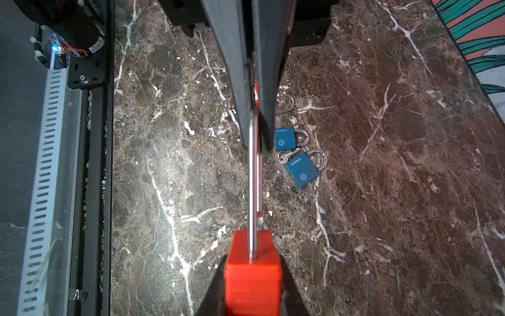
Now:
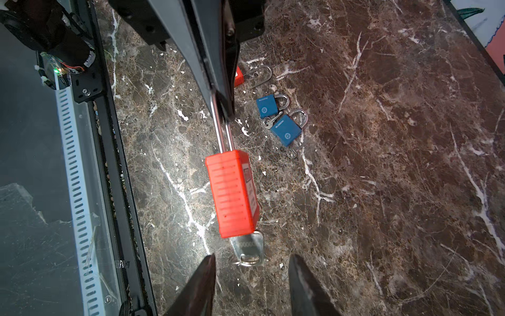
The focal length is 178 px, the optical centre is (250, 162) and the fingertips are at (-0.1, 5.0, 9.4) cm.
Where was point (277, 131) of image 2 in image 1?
[292, 168]
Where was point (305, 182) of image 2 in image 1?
[315, 233]
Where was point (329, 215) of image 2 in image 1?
[337, 277]
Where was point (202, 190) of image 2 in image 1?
[196, 219]
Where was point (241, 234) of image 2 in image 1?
out of view
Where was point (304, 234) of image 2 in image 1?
[307, 296]
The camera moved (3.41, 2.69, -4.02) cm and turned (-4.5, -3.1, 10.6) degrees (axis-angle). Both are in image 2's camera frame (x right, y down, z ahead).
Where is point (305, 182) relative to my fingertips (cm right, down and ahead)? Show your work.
Same point in image 1: (315, 233)
Lens distortion: small
Without the rotation = (315, 233) rotated by (4.5, 3.1, -10.6) degrees = (335, 205)
Parallax in x = 335 − 305 = 30 px
Pixels from centre = 335 − 250 = 85 px
Depth = (focal length × move right − pixels from centre × move ahead) ÷ parallax = (178 × 3.41 − 85 × (-4.02)) ÷ 30 = (606.98 − (-341.7)) ÷ 30 = 948.68 ÷ 30 = 31.6 cm
Right of the camera ≈ 9.8 cm
Down from the camera ≈ 3.3 cm
From the fingertips = (right, down, depth) − fingertips = (9.8, 3.3, 31.6) − (-0.1, 5.0, 9.4) = (9.9, -1.7, 22.2) cm
Would the fingertips close on that exact spot? no
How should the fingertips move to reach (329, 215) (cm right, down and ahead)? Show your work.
Same point in image 1: (337, 277)
Lens distortion: small
Without the rotation = (337, 277) rotated by (4.5, 3.1, -10.6) degrees = (364, 243)
Parallax in x = 364 − 329 = 35 px
Pixels from centre = 364 − 250 = 114 px
Depth = (focal length × move right − pixels from centre × move ahead) ÷ parallax = (178 × 3.41 − 114 × (-4.02)) ÷ 35 = (606.98 − (-458.28)) ÷ 35 = 1065.26 ÷ 35 = 30.4 cm
Right of the camera ≈ 13.4 cm
Down from the camera ≈ 8.4 cm
From the fingertips = (right, down, depth) − fingertips = (13.4, 8.4, 30.4) − (-0.1, 5.0, 9.4) = (13.5, 3.4, 21.0) cm
Would the fingertips close on that exact spot? no
